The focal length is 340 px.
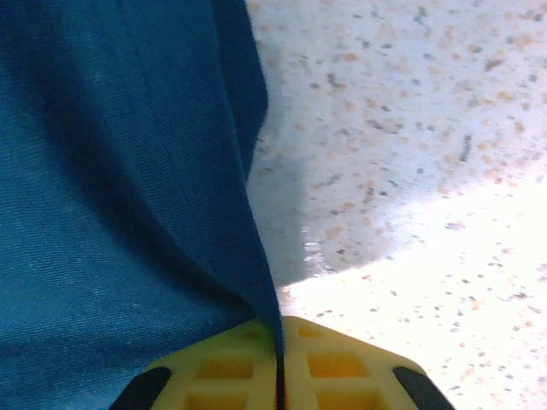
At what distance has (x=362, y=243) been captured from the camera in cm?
10.6

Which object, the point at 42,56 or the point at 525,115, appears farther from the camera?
the point at 525,115

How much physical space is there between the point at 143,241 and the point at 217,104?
4.3cm

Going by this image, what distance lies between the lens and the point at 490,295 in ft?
0.397

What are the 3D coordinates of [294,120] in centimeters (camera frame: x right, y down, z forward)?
(0.5, -2.4, 9.0)

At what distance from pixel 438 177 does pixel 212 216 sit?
0.227 feet

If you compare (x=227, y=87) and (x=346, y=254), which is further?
(x=346, y=254)

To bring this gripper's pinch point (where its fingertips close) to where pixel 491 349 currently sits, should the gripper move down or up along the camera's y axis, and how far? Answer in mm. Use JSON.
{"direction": "down", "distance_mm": 21}

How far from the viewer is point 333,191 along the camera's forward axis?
0.324 feet

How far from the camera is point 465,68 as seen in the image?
93 millimetres

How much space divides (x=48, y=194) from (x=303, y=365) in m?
0.076

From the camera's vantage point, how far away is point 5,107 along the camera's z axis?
0.256 ft

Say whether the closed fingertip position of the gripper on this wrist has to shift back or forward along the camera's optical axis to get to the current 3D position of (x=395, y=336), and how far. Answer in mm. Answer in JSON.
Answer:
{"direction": "forward", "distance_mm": 28}

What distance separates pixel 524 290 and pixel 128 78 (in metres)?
0.149

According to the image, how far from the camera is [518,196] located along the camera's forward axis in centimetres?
10.9

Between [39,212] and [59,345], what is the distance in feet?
0.137

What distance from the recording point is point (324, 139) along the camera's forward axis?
3.67 inches

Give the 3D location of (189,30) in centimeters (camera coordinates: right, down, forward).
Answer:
(-2.0, -4.2, 7.8)

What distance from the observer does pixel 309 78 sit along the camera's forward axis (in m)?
0.087

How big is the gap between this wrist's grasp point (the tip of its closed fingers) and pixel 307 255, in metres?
0.024

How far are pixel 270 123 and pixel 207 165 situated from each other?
0.066ft

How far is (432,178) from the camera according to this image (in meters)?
0.102

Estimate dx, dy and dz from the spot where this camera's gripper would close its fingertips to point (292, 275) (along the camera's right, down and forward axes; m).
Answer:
(0.004, -0.013, 0.013)

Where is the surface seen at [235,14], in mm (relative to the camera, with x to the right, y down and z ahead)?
(-9, -46, 79)

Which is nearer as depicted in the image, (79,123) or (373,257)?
(79,123)
